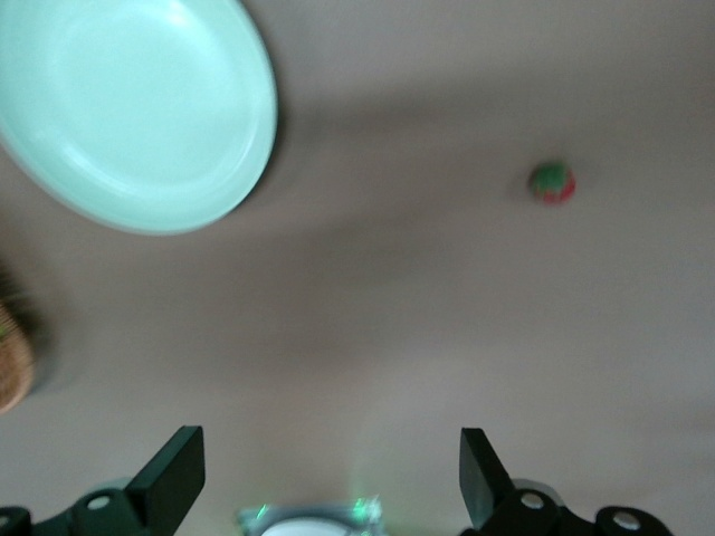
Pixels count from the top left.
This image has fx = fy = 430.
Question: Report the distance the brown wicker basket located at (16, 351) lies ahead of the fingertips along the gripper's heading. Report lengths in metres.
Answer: 0.224 m

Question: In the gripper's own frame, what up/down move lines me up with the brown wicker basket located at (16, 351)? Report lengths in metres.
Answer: 0.029 m down

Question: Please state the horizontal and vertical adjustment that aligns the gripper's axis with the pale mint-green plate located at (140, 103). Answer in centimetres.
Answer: 15.1 cm left, 17.2 cm up

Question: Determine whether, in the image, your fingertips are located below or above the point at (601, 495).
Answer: Above

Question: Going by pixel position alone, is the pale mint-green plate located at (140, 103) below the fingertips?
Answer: No

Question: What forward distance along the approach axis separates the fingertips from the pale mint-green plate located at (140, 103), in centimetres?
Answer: 16.4 cm

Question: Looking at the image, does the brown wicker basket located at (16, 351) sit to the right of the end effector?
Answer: No

